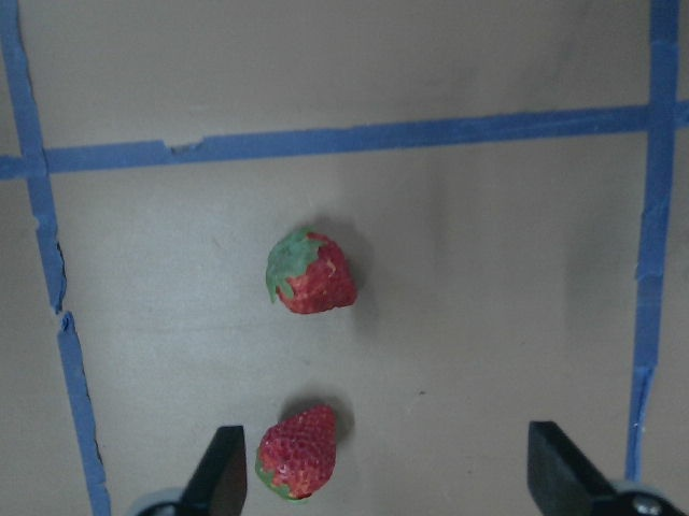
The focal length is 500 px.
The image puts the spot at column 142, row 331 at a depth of 21cm.
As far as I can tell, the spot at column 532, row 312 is 20cm from the camera.
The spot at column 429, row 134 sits 19cm from the camera.
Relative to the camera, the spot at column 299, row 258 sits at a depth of 18cm.
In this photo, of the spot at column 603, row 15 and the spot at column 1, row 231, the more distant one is the spot at column 1, row 231.
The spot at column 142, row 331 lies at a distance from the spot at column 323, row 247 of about 9cm.
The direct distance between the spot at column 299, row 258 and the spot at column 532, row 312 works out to 10cm.
